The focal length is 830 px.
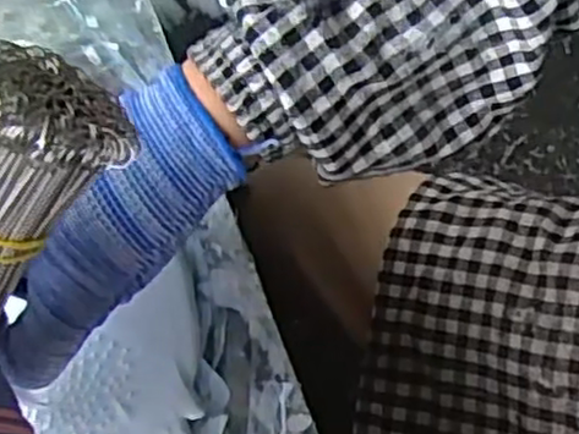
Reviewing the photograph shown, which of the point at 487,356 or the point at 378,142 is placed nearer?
the point at 378,142

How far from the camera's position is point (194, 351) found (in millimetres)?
367

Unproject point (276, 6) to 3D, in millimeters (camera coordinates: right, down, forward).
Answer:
(-5, -73, 287)

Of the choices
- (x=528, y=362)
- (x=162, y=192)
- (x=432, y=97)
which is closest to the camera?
(x=162, y=192)

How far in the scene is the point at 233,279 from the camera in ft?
1.248

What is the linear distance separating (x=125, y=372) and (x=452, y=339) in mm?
231

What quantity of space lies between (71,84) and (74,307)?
100 mm

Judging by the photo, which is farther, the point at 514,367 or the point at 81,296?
the point at 514,367

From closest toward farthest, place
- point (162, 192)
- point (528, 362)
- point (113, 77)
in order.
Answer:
1. point (162, 192)
2. point (113, 77)
3. point (528, 362)

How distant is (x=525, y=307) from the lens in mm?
485

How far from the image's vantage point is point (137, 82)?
1.403 feet

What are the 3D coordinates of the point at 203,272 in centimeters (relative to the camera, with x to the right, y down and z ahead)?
(-3.9, 2.5, 38.4)

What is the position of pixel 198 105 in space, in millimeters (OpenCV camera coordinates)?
(-32, -39, 296)

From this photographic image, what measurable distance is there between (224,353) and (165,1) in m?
0.802

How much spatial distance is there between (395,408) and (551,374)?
10.7cm

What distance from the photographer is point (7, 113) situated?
0.201m

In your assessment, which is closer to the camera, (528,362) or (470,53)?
(470,53)

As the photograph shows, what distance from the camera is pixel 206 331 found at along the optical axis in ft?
1.216

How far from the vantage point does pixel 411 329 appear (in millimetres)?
531

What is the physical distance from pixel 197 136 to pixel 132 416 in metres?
0.133

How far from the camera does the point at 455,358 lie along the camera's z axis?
20.29 inches

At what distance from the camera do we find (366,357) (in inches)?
21.30

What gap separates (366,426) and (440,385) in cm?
5.3
